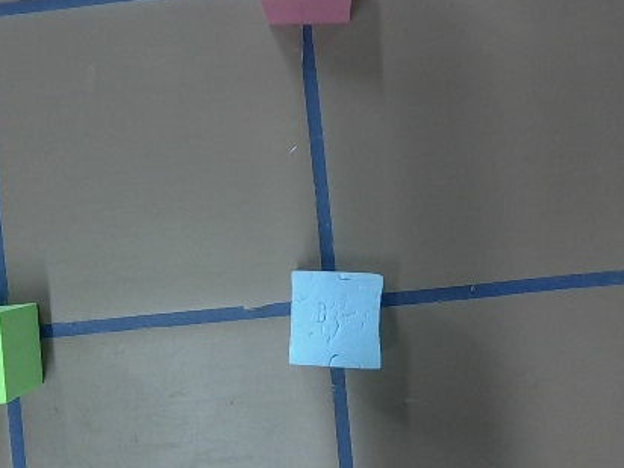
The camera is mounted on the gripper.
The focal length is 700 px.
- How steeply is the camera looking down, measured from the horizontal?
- 89°.
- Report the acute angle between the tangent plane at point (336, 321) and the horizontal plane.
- 0°.
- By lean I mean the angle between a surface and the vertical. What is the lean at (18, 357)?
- 1°.
